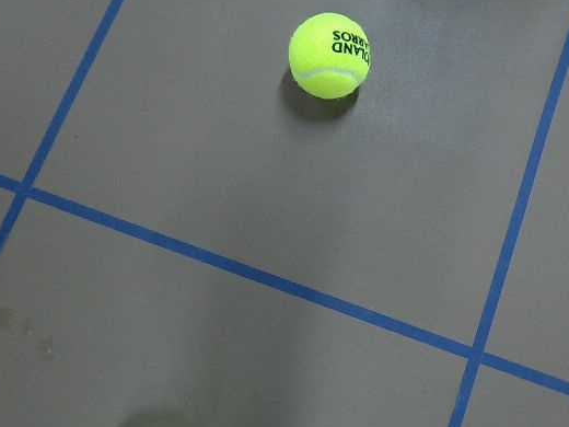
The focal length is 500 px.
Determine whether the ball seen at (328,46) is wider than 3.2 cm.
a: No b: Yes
b
